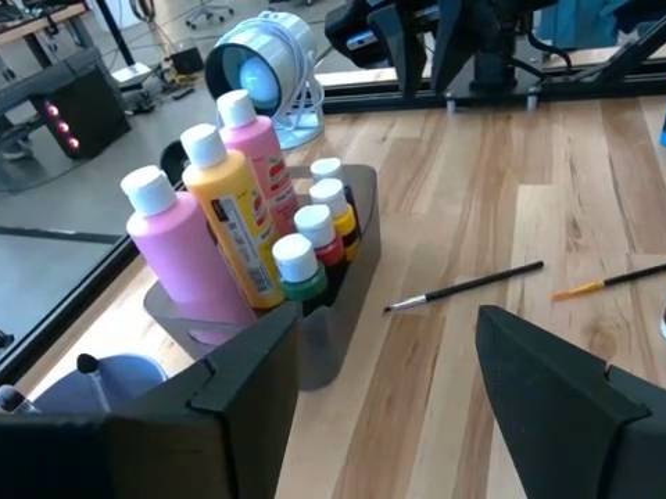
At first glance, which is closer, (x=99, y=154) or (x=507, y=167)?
(x=507, y=167)

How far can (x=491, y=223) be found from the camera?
1.415ft

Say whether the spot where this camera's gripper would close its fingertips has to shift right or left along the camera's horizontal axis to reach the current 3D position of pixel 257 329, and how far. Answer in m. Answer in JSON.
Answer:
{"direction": "left", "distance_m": 0.029}

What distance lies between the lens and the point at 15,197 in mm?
3094

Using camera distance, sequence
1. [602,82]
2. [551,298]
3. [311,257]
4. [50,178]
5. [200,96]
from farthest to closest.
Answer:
1. [200,96]
2. [50,178]
3. [602,82]
4. [551,298]
5. [311,257]

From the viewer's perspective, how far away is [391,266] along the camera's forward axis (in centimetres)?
41.6

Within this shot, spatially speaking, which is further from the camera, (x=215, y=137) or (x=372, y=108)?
(x=372, y=108)

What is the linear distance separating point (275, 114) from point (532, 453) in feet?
1.87

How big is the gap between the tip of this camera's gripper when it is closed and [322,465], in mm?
215

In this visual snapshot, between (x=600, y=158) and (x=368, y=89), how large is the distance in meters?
0.38

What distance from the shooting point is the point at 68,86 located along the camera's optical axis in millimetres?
3161

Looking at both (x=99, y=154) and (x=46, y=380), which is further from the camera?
(x=99, y=154)

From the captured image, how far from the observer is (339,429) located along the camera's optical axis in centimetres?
30.4

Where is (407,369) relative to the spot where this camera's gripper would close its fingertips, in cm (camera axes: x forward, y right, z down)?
(21.9, 4.1, 6.8)

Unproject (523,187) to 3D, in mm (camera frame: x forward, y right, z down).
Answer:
(463, 200, -65)

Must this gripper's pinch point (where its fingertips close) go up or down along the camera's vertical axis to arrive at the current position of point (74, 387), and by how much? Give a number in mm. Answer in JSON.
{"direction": "down", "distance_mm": 47}

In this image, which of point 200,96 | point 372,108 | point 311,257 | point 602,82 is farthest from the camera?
point 200,96

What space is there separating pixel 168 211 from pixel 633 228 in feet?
1.25

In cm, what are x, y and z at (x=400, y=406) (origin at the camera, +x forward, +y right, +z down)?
(30.5, 4.6, 10.8)

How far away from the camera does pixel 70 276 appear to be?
85.76 inches

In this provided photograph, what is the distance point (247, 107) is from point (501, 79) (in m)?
0.40

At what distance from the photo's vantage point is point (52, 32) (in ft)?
11.13

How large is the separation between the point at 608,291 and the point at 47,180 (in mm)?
3633

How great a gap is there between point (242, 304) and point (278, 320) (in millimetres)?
267

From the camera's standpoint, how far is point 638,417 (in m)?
0.06

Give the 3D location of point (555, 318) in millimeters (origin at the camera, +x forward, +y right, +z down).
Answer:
(330, 168, 52)

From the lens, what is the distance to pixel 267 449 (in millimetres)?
76
